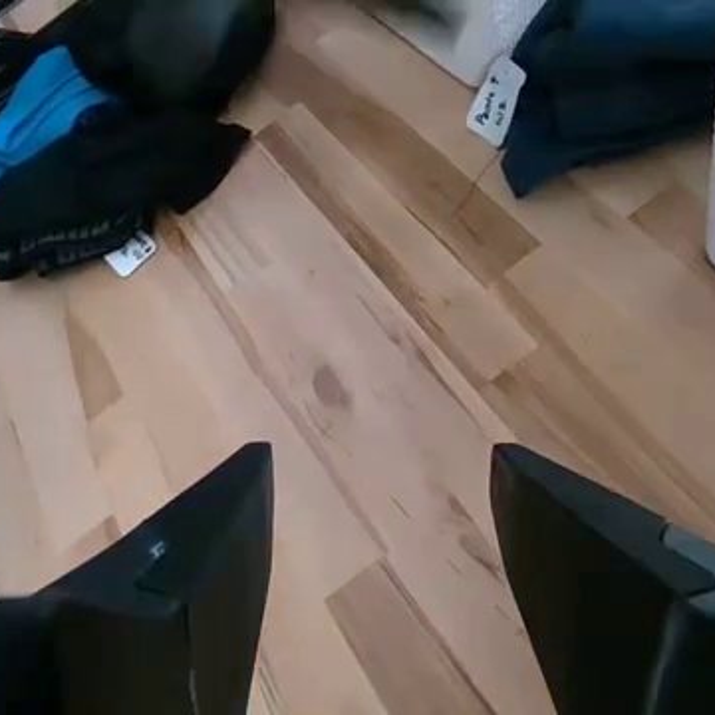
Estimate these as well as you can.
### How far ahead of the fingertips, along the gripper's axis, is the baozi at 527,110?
Baozi not visible

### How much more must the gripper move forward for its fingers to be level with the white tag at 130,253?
40.0 centimeters

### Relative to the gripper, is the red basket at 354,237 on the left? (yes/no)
No red basket visible

